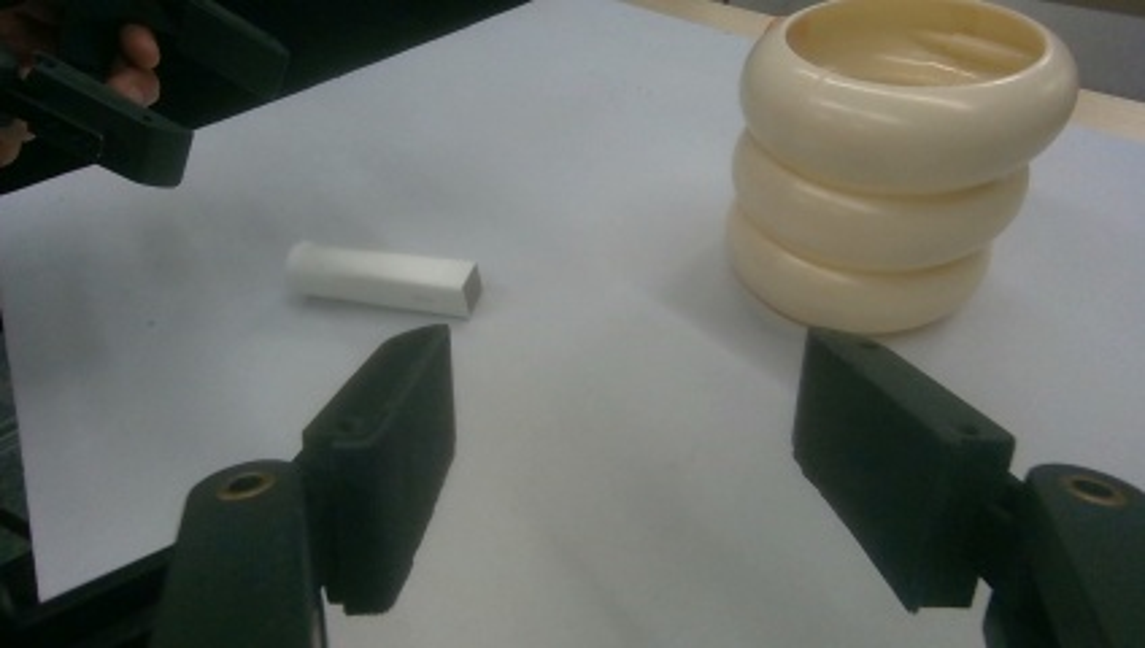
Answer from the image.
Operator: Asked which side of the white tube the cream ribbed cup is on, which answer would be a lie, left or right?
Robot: Left.
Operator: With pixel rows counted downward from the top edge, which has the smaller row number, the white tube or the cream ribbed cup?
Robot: The cream ribbed cup.
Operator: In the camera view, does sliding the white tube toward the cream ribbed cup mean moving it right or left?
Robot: Right.
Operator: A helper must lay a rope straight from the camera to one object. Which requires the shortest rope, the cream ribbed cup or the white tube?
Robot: The cream ribbed cup.
